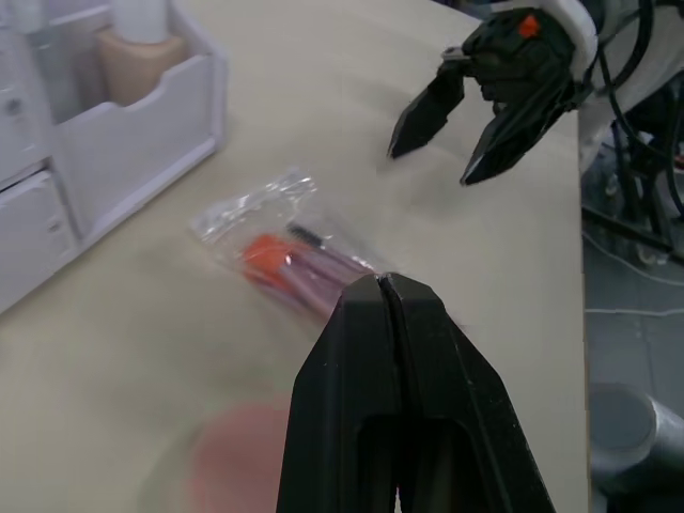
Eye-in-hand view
**Question:** Let me know how far beyond the surface at (162, 112) the surface at (428, 127) sits along the viewing direction. [m] Round it.
**Answer:** 0.07

**Question:** Let me know how far beyond the surface at (304, 395) the surface at (150, 172) sits along the viewing direction. [m] Round it.
**Answer:** 0.17

**Question:** Let me know how far beyond the surface at (308, 317) the surface at (254, 222) sits along the viewing direction. [m] Round it.
**Answer:** 0.04

